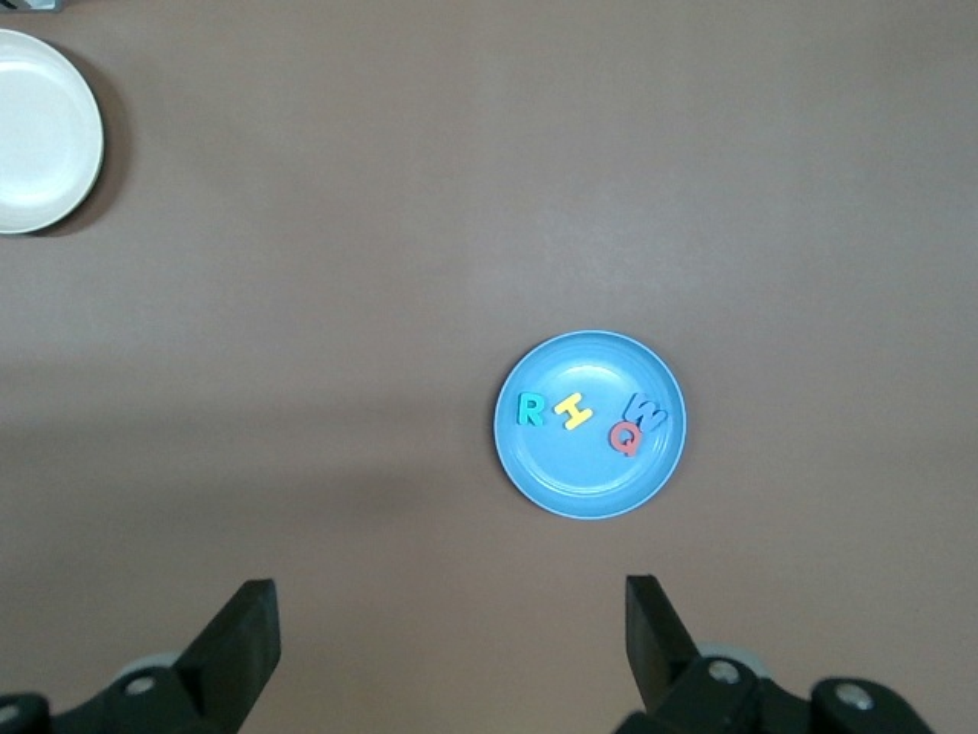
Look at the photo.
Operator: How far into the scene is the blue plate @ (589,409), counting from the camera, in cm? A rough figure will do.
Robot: The blue plate @ (589,409) sits about 63 cm away.
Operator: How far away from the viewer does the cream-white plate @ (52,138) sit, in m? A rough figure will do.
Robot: That's 0.60 m.
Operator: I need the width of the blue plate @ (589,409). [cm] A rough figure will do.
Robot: It measures about 20 cm.
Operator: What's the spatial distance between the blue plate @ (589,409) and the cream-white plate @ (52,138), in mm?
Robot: Estimated: 616 mm.
